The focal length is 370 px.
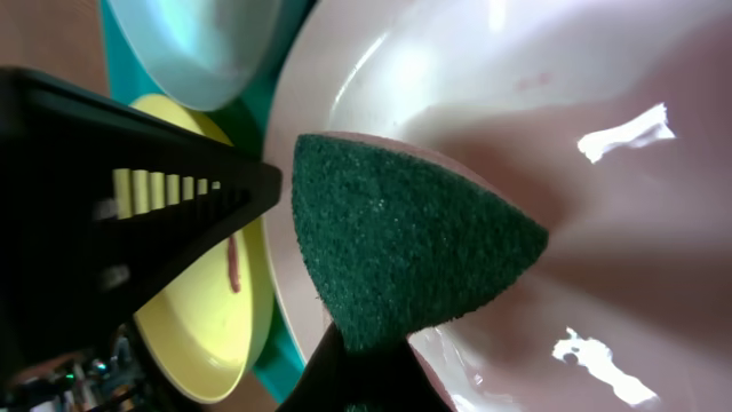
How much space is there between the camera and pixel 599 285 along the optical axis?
0.308 feet

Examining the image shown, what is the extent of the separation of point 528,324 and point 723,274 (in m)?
0.047

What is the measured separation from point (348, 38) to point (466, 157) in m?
0.059

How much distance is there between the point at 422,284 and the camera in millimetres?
78

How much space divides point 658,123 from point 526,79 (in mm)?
31

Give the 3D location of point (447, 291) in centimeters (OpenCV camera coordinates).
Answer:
(1.8, 1.8, 7.8)

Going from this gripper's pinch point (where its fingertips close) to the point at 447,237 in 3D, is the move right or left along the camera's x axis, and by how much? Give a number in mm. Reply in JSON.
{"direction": "right", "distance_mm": 18}

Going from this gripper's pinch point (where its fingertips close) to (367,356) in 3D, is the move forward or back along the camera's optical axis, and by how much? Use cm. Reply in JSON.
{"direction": "back", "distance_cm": 1.7}

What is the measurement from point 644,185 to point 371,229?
0.204 ft

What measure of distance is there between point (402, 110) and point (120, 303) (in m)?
0.103

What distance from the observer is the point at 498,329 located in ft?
0.383

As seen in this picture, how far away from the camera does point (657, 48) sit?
0.075m

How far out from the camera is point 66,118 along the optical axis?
78 millimetres

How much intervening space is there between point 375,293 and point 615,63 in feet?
0.240

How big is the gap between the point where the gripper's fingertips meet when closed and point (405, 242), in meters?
0.034

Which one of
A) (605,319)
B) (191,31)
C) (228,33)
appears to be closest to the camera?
(605,319)

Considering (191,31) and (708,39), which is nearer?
(708,39)

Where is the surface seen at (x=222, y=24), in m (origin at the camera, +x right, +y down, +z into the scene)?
(-0.068, -0.088, 0.180)

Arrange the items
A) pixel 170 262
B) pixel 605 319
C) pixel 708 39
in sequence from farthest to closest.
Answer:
pixel 170 262, pixel 605 319, pixel 708 39

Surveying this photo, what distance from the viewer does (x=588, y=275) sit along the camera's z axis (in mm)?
95

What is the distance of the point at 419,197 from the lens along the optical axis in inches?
3.02

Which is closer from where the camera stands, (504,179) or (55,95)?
(55,95)

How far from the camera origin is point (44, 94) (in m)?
0.077

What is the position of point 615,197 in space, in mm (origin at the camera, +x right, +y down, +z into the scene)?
(60, -2, 87)

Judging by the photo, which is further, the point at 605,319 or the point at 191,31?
the point at 191,31

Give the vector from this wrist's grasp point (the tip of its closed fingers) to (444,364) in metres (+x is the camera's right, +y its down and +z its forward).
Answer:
(0.030, 0.023, 0.040)

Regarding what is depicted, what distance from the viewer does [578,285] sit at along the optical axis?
0.098 m
